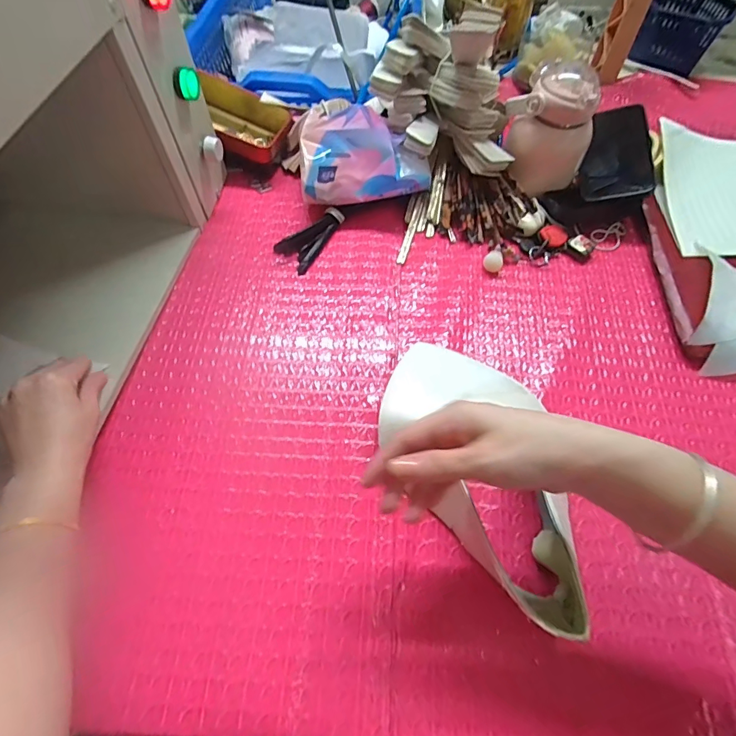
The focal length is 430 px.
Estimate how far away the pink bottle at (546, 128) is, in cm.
47.8
